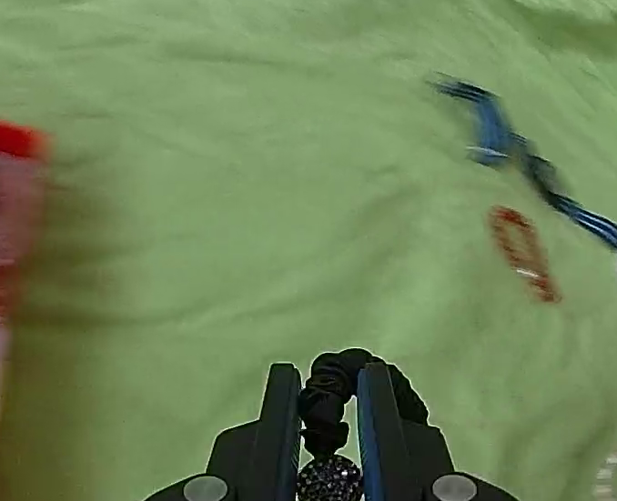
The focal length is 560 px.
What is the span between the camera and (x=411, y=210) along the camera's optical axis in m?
0.34

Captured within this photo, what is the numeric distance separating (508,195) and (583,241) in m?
0.08

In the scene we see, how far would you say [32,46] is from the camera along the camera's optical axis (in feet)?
0.94

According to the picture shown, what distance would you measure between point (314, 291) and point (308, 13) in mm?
230

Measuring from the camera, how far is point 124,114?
29.1cm

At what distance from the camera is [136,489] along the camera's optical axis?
7.86 inches

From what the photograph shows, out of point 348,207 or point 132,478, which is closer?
point 132,478

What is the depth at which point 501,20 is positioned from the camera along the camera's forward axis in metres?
0.49

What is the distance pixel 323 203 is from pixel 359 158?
4.8 cm

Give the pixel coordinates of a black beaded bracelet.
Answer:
(331,484)

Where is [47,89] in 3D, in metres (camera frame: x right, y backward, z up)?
(-0.145, -0.278, 0.088)

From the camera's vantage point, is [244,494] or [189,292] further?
[189,292]

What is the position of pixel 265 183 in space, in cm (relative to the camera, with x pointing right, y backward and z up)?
(-2.4, -30.4, 3.7)

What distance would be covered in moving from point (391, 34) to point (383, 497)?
412 mm

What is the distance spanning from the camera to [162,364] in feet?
0.77

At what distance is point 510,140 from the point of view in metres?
0.42

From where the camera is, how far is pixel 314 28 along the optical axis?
391 mm

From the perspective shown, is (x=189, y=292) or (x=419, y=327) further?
(x=419, y=327)
